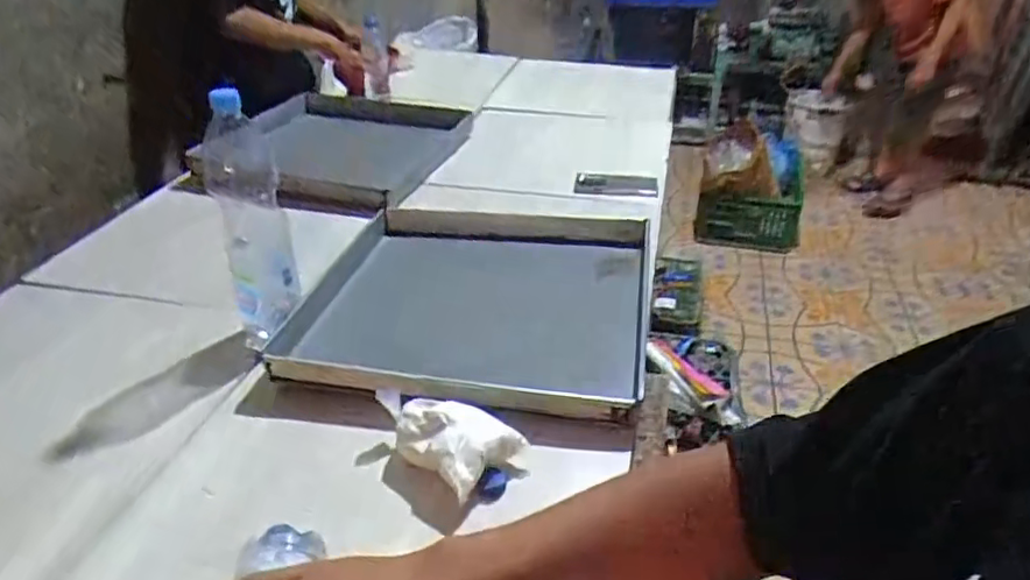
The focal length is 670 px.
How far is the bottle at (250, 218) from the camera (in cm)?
85.9
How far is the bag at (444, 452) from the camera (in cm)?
70.8
